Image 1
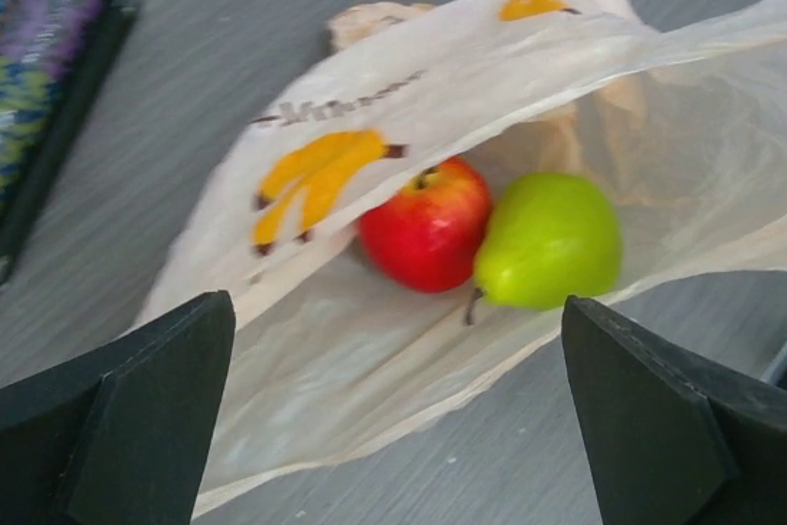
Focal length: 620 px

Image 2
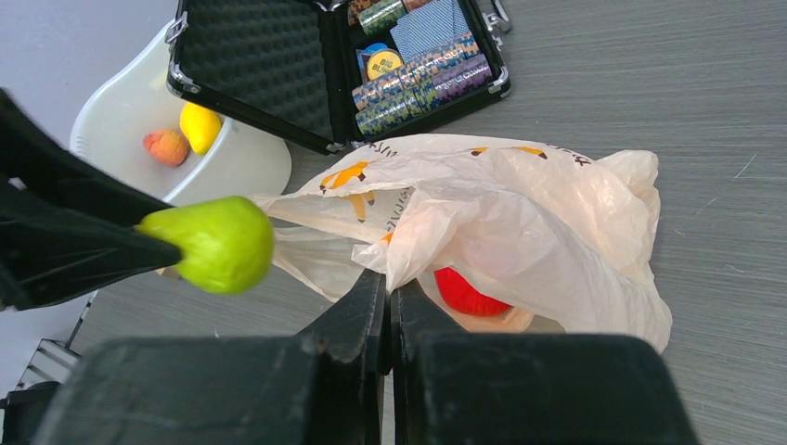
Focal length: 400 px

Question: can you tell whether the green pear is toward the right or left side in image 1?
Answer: Right

